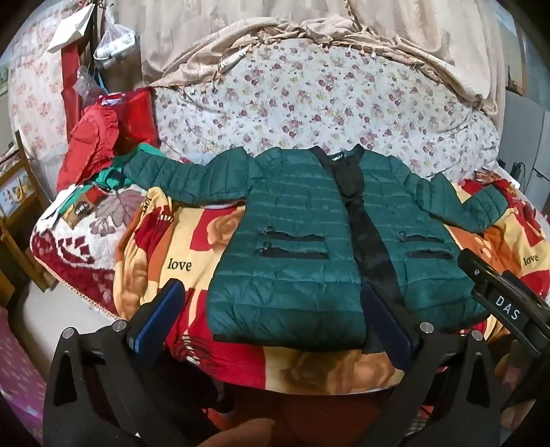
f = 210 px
Judging by eye, the surface at (160, 321) is 7.7 cm from the camera.
When the surface at (385, 228) and the surface at (267, 370) are compared by distance to the camera, the closer is the surface at (267, 370).
The surface at (271, 44) has a depth from the camera of 56.3 cm.
The depth of the surface at (229, 178) is 48.6 cm.
Measured in 3D, the distance from the surface at (267, 370) to the surface at (201, 184) is 44.6 cm.
